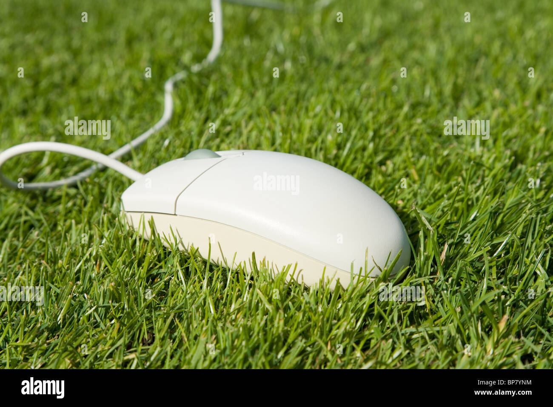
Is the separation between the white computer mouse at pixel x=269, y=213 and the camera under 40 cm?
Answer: yes
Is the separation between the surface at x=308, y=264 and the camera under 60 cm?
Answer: yes
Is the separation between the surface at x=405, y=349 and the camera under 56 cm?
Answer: yes
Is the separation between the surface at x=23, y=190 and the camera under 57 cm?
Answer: yes
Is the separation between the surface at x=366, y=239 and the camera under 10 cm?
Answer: no
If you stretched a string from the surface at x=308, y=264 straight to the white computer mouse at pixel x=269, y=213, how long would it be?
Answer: about 2.4 cm
